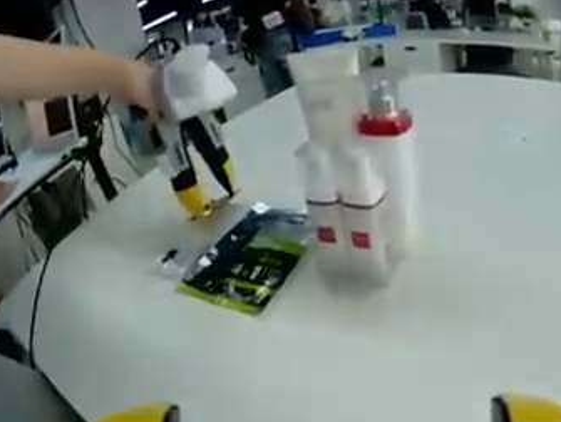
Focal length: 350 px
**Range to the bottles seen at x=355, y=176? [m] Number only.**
0.241

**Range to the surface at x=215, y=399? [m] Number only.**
0.225

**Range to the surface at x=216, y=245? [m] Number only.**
0.397

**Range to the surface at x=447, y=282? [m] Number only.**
0.261

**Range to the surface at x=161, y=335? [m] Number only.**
0.298

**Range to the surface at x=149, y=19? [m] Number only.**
4.381

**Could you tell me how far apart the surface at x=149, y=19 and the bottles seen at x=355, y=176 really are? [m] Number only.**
5.410

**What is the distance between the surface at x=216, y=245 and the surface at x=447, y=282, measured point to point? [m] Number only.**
0.251

